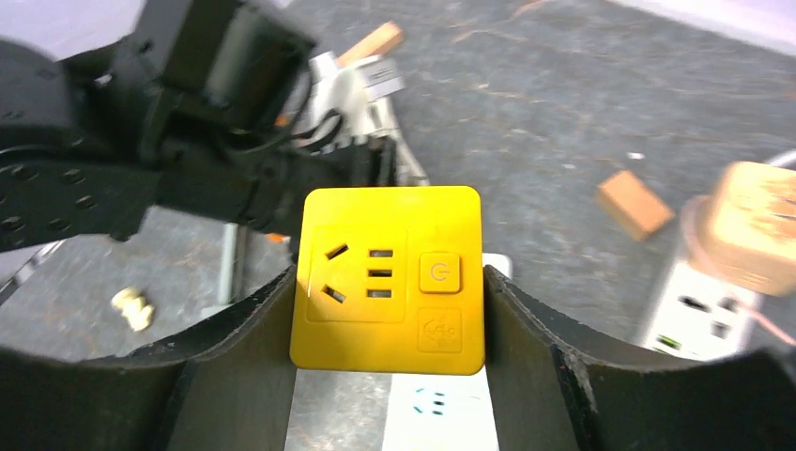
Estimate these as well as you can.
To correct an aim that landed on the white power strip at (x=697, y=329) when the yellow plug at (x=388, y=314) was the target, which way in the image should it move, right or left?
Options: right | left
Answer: left
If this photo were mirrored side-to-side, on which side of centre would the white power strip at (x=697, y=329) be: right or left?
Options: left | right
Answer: left
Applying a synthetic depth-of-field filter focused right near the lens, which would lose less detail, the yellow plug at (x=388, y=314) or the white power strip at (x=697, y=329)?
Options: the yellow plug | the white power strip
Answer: the yellow plug
